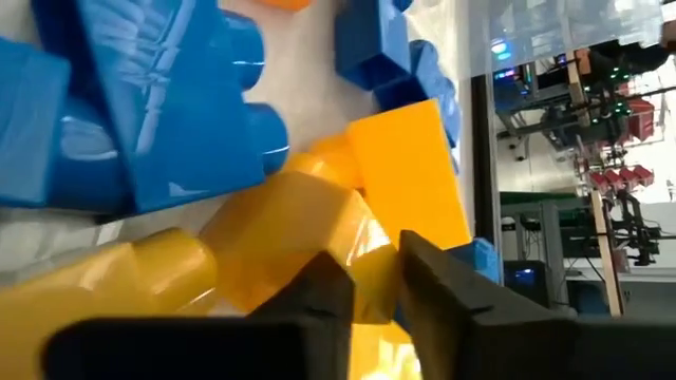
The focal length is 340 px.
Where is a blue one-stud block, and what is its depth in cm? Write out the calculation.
Pixel: (372, 35)
Opposite edges: (335, 45), (407, 45)
Size in pixels = 407 - 335 = 72 px
Physical size ≈ 4.1 cm
Distance from the camera = focal length · physical size / size in pixels = 340 · 4.1 / 72 = 19.4 cm
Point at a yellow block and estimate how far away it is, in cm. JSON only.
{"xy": [299, 216], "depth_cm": 9.3}
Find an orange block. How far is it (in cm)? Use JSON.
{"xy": [397, 153], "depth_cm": 14.5}
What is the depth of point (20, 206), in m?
0.066
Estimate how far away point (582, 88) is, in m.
2.766
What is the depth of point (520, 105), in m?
2.869
